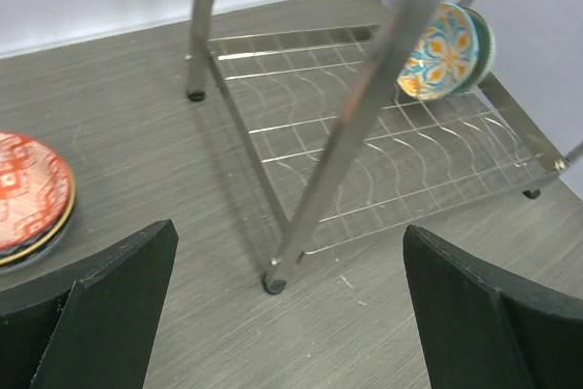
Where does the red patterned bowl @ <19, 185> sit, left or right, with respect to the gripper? left
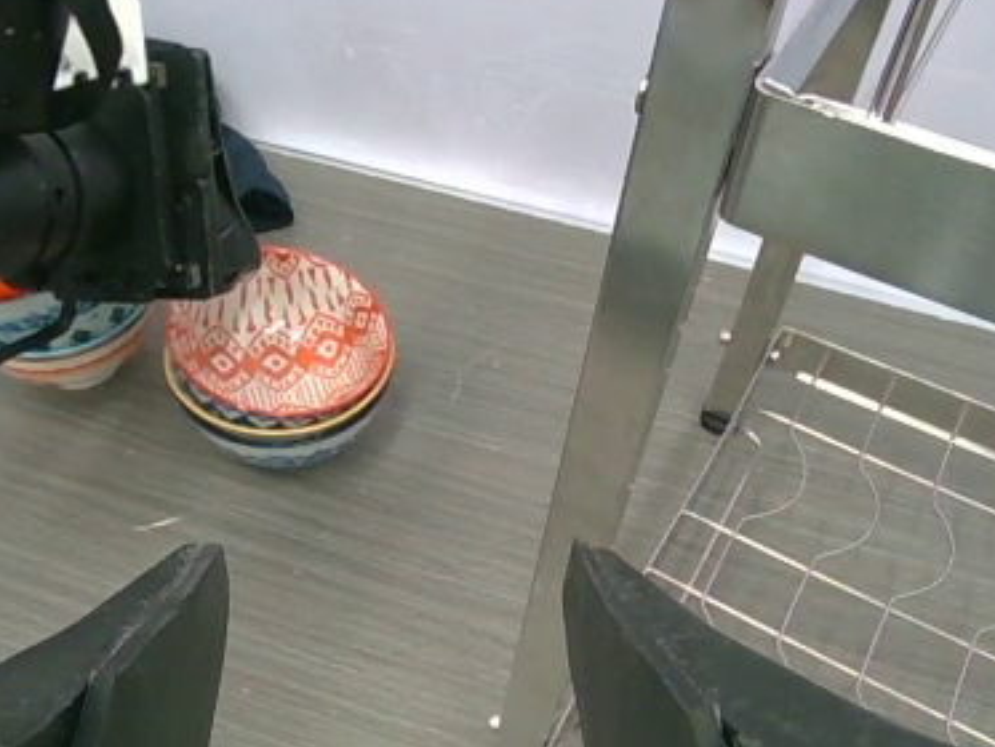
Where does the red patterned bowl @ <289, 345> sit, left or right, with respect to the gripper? left
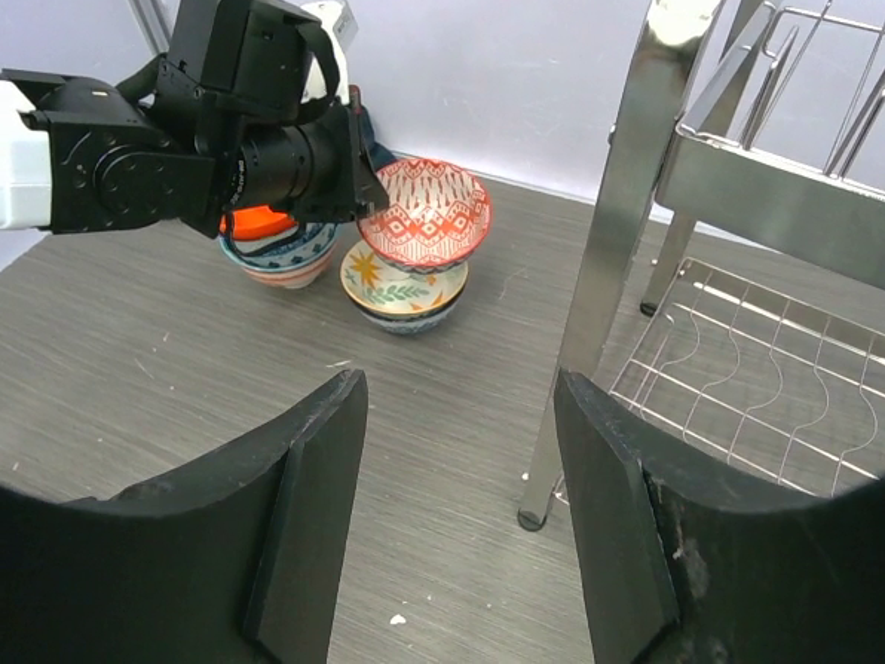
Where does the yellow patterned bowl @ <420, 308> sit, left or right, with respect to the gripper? left
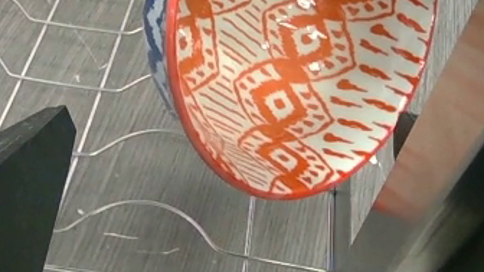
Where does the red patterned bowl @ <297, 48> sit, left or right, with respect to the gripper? right
